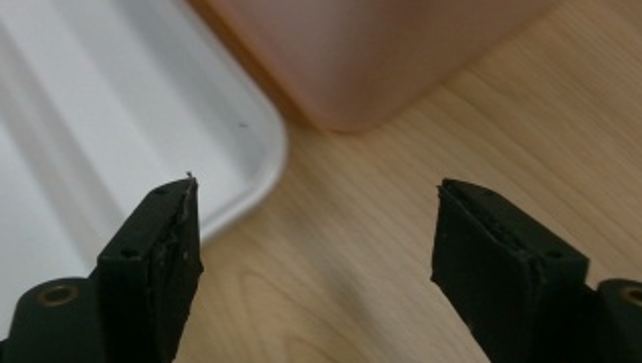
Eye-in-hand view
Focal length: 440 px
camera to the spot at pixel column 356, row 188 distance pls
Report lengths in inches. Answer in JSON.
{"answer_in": 6.9}

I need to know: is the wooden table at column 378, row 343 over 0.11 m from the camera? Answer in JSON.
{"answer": true}

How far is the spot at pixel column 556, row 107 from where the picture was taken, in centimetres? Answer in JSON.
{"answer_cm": 19.3}

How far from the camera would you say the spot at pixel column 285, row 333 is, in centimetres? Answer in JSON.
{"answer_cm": 15.4}

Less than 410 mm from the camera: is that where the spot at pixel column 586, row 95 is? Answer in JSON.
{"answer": true}

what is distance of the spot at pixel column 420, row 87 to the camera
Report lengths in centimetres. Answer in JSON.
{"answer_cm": 17.8}

